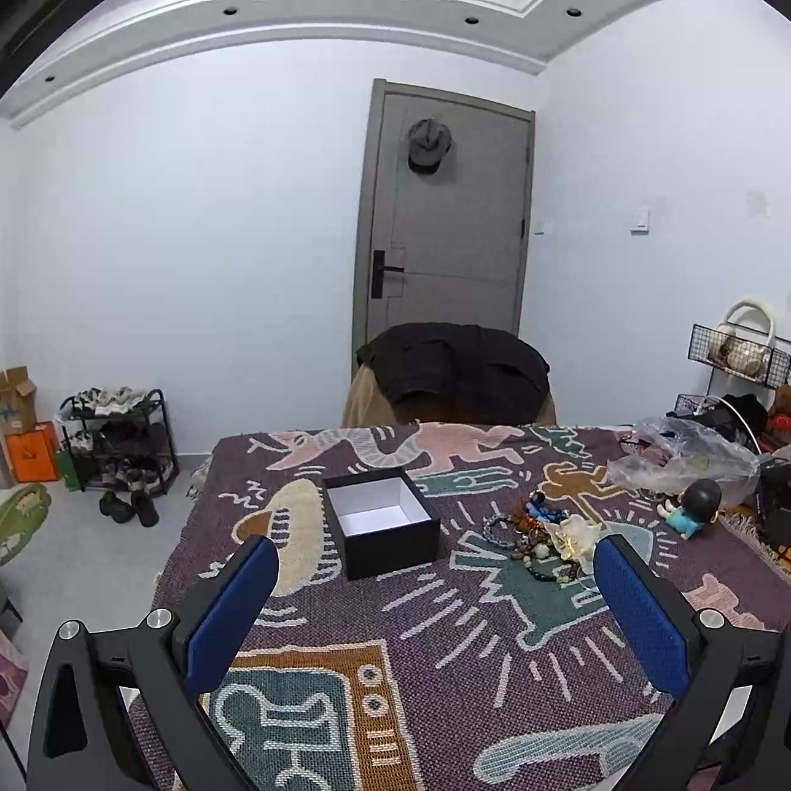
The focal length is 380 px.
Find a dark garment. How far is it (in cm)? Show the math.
Position in the image: (455, 368)
Opposite edges: (357, 353), (548, 386)
Apparent size = √((548 - 357)² + (386 - 353)²) = 194 px
Actual size ≈ 49.4 cm
Distance from the camera = focal length × actual size / apparent size = 380 × 49.4 / 194 = 96.8 cm
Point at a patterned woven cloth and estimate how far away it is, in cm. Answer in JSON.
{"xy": [430, 675], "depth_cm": 26.7}
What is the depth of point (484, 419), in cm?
92.3
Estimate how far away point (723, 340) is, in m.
0.73
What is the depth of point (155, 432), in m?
1.52
